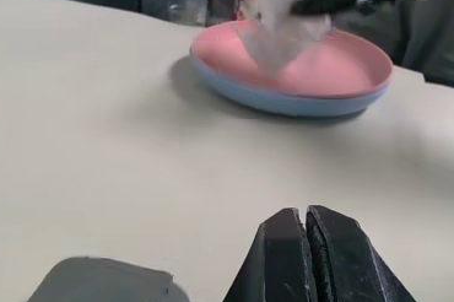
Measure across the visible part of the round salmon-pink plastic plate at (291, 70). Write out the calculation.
Actual size ~ 18.5 cm
Edge pixels: (193, 61), (388, 80)
Size in pixels = sqrt((388 - 193)**2 + (80 - 61)**2) = 196 px
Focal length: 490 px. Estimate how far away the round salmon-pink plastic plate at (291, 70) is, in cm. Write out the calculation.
Distance from the camera = focal length * actual size / size in pixels = 490 * 18.5 / 196 = 46.2 cm
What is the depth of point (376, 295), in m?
0.067
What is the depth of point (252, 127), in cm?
38.2
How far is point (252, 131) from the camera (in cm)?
37.6
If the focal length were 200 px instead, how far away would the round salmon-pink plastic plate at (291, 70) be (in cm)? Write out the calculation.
Distance from the camera = focal length * actual size / size in pixels = 200 * 18.5 / 196 = 18.9 cm
